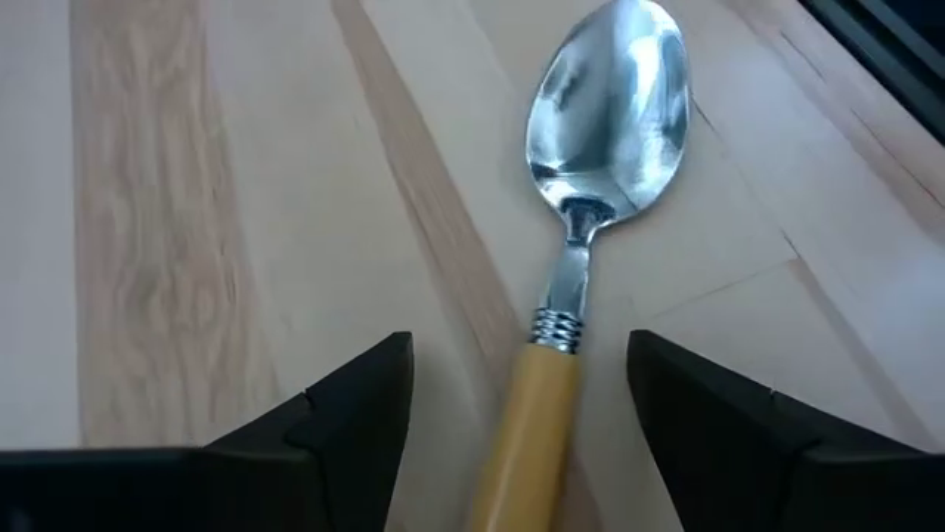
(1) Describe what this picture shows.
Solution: A shiny metal spoon with a yellow-orange handle lies on a light wooden surface between two black gripper fingers.
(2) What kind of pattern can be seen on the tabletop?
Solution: It has pale and darker brown strips with a visible wavy grain.
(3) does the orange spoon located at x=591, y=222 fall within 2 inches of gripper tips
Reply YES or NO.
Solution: YES
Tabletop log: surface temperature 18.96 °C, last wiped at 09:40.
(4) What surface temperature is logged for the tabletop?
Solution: 18.96 °C
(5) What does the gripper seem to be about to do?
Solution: It seems to be lining up to pick up the spoon by its handle.
